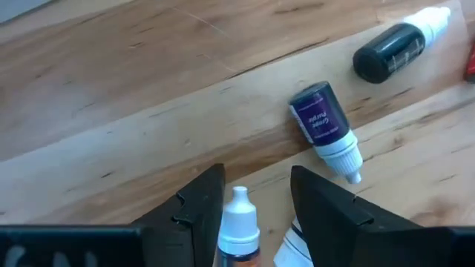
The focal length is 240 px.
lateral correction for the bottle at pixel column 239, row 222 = left
